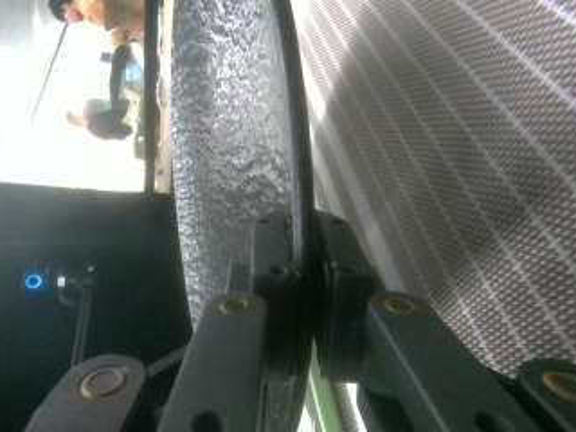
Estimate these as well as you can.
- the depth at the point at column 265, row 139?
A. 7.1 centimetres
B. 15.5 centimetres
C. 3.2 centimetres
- B
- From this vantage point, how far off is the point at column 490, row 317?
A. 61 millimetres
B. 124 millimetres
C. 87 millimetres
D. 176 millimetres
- B
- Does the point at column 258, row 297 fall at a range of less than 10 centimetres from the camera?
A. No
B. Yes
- B
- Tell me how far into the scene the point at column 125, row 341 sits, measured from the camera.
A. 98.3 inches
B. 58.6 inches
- B
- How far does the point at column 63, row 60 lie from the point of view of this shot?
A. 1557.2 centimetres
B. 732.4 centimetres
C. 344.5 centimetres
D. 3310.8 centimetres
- C
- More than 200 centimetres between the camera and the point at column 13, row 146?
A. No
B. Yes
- B
